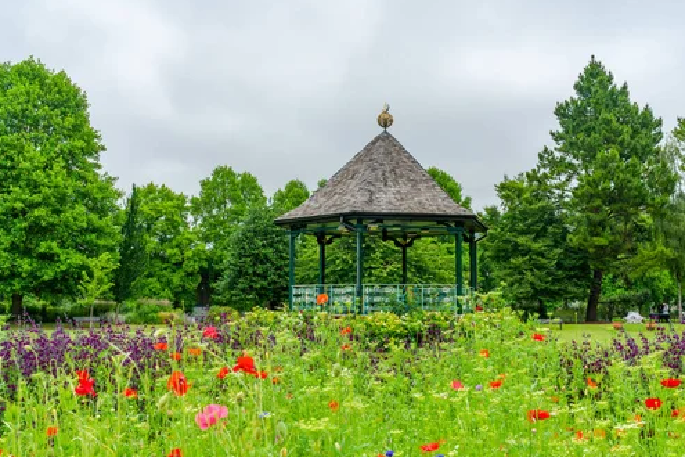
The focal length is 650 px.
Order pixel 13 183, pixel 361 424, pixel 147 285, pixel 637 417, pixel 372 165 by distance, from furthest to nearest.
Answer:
pixel 147 285 → pixel 13 183 → pixel 372 165 → pixel 637 417 → pixel 361 424

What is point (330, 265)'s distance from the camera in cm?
2758

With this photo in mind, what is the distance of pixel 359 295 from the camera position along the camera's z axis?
538 inches

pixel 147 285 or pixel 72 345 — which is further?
pixel 147 285

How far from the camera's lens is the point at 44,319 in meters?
28.1

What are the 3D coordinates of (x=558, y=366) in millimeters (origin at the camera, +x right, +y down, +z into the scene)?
(2090, 1333, 6244)

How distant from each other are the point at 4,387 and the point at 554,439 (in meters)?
4.49

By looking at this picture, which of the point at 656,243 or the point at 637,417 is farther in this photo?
the point at 656,243

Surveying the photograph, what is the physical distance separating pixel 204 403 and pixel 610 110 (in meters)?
31.7

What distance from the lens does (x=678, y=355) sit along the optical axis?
6.73 meters

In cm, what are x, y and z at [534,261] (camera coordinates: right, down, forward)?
(859, 145, 2877)

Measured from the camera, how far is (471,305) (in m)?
10.3

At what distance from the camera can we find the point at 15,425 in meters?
3.01

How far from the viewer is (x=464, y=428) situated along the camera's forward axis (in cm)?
363

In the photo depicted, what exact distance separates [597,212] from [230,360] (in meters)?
27.8

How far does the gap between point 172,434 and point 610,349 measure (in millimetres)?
5669

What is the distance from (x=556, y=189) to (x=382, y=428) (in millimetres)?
29551

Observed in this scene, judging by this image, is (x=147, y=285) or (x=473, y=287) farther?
(x=147, y=285)

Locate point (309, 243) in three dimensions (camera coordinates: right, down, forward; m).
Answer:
(-1.56, 0.69, 30.92)

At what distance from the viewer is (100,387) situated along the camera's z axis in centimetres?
580

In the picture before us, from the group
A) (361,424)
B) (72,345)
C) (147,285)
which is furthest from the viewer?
(147,285)

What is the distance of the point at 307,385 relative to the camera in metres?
4.78

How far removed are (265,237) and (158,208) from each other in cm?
1011
